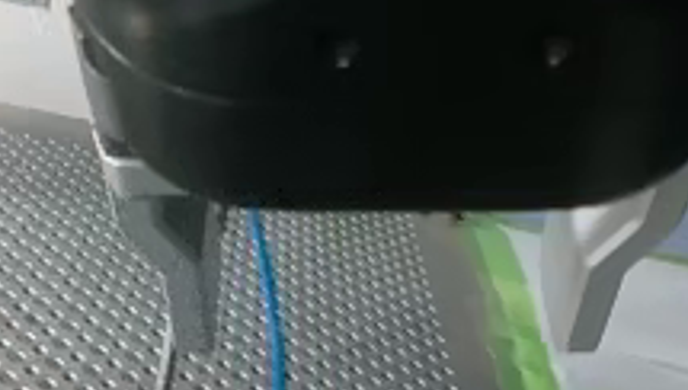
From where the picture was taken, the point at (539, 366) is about 64.4 centimetres away.
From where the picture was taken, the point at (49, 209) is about 68.0 centimetres away.
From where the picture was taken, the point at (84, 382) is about 50.2 centimetres away.
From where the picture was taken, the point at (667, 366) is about 70.4 centimetres away.
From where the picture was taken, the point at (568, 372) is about 64.8 centimetres away.
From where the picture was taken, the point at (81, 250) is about 63.6 centimetres away.
